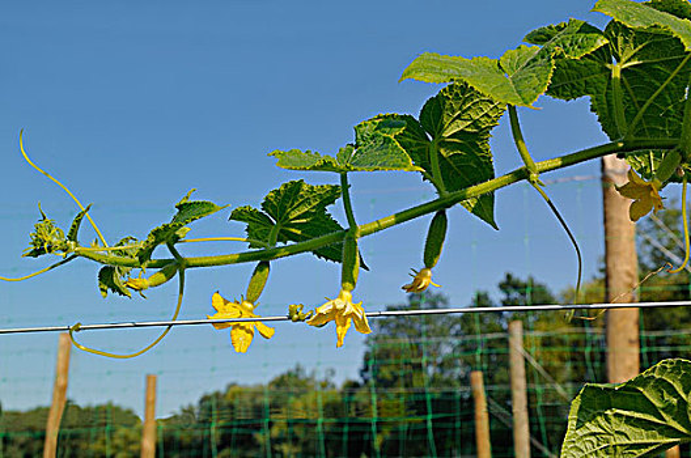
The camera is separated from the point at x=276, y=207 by 59.6 centimetres.
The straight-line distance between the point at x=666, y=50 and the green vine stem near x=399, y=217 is 18.6 centimetres.
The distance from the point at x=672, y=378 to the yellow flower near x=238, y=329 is 23.6 centimetres.
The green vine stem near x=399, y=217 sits 53.2 centimetres from the camera.
